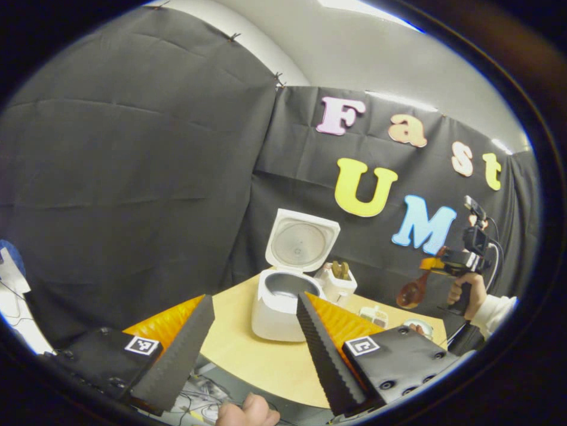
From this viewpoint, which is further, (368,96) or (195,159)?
(368,96)

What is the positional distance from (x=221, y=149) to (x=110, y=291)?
3.357 ft

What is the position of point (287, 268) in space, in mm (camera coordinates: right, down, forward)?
(22, 261, 756)

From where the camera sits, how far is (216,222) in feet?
3.61

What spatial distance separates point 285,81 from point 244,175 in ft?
3.79

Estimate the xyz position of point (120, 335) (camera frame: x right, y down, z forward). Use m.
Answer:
(-0.077, 0.071, 0.048)

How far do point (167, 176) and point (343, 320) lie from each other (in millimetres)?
864

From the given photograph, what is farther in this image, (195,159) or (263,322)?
(195,159)

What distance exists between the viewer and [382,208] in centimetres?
98.3

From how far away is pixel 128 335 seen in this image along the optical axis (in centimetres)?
5.1

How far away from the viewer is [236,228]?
4.215 feet

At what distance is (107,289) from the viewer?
0.51 metres

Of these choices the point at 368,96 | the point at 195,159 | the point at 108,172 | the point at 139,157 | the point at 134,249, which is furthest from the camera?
the point at 368,96

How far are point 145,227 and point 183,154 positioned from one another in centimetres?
42.0

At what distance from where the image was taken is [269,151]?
1283 mm

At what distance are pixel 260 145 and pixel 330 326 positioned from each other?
1.35m

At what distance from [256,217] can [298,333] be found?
934 millimetres

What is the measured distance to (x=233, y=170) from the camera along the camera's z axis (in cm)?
110.6

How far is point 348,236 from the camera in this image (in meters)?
1.07

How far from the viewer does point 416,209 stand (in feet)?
2.96

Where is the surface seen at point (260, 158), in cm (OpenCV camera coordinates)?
(-15.4, -44.5, 130.5)

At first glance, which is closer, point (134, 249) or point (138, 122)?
point (138, 122)

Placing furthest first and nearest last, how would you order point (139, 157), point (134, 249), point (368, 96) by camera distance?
1. point (368, 96)
2. point (134, 249)
3. point (139, 157)
